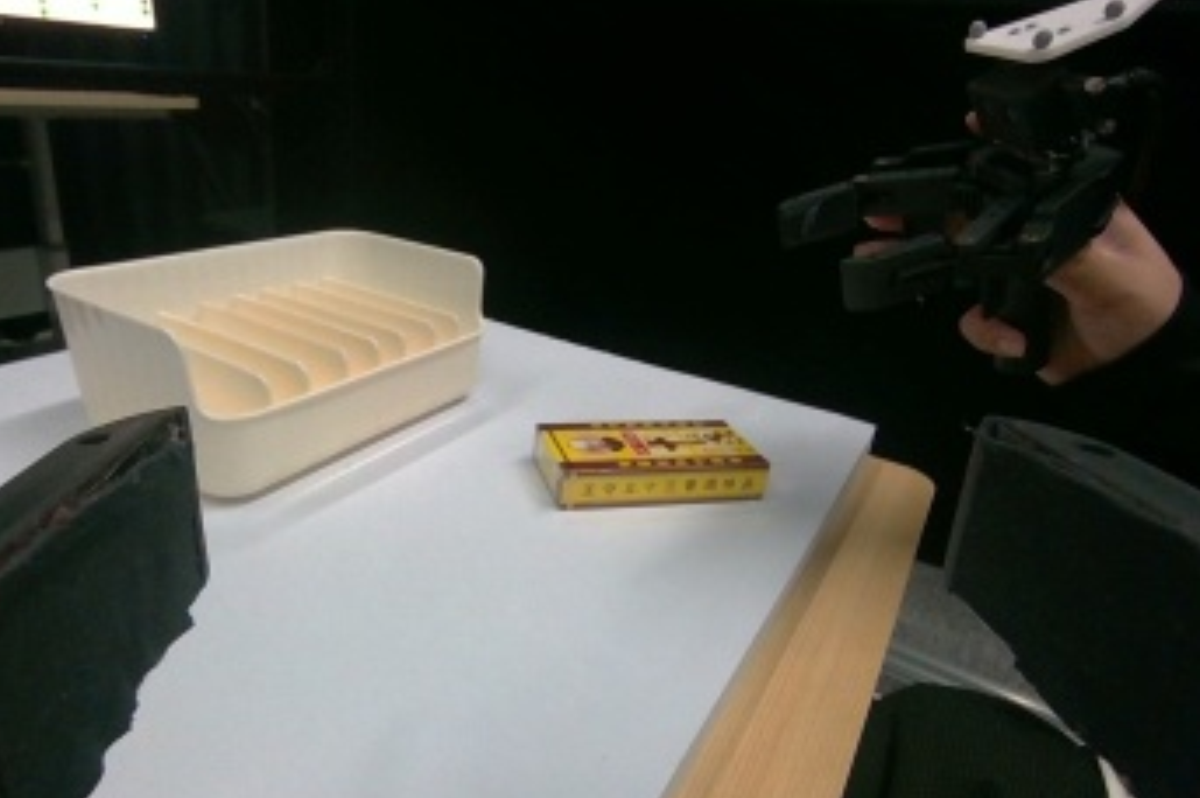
(1) How wide must the gripper open to fit around the white ridged tray @ (306, 334)?
Solution: ~23.4 centimeters
(2) Compute the real length of the box @ (613, 463).
Solution: ~12.7 centimeters
(3) Tell me the distance between the camera and the white ridged tray @ (306, 334).
Solution: ~45.3 centimeters
